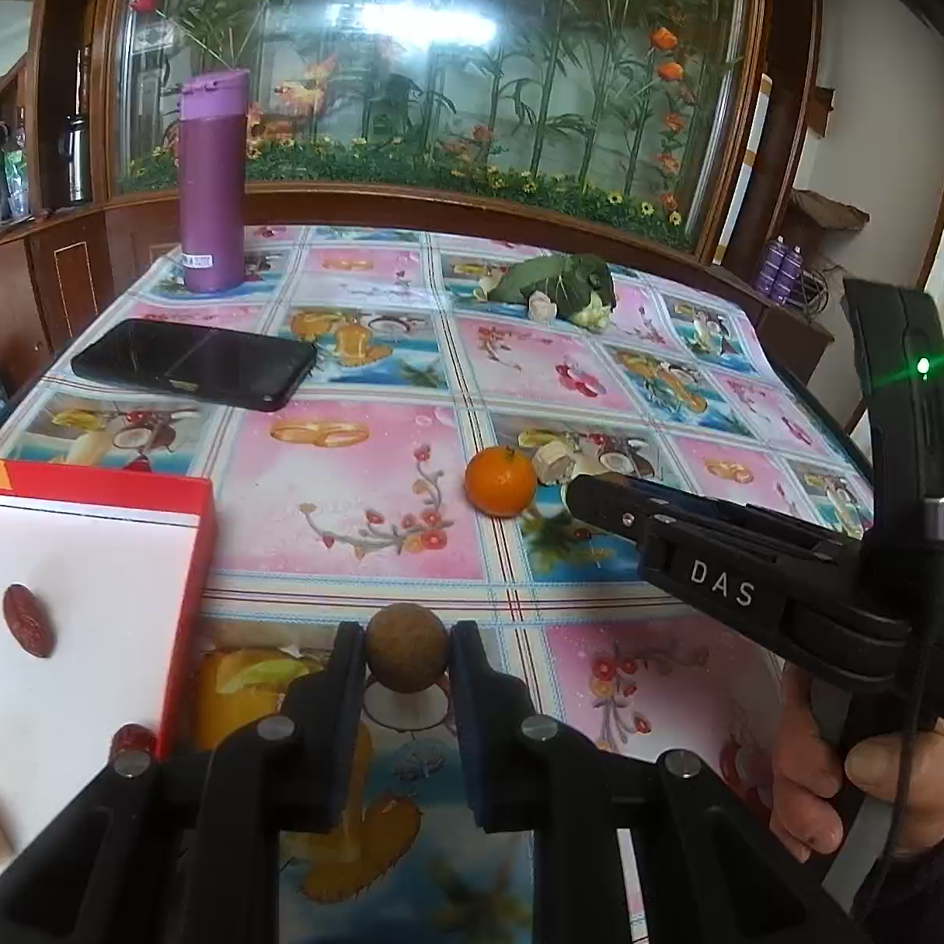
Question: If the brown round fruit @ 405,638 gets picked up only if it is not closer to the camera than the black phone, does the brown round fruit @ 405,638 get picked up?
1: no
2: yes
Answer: 1

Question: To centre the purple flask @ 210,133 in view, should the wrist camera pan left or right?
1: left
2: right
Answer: 1

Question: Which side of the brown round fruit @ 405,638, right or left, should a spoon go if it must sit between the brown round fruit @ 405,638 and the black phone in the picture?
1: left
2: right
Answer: 1

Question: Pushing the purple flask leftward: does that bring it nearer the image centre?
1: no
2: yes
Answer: 1

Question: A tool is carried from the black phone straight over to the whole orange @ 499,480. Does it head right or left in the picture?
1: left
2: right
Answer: 2

